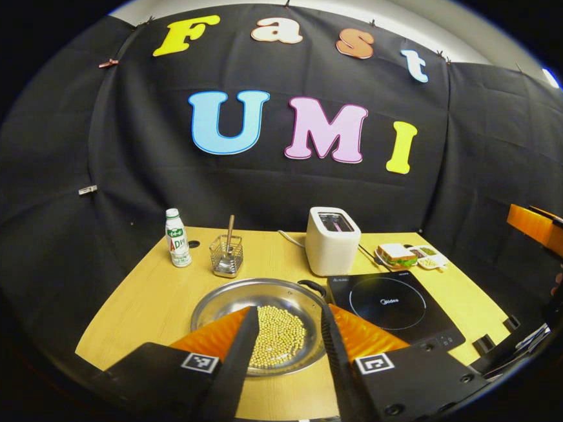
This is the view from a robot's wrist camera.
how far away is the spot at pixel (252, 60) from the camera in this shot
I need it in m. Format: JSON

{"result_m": 0.662}

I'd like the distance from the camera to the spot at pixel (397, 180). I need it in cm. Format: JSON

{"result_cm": 86.4}

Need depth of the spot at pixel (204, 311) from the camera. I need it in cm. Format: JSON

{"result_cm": 35.3}

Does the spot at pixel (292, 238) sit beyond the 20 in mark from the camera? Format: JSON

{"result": true}

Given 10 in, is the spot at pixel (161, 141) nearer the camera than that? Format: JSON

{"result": false}

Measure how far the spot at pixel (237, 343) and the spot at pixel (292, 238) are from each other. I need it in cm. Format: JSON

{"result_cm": 72.9}

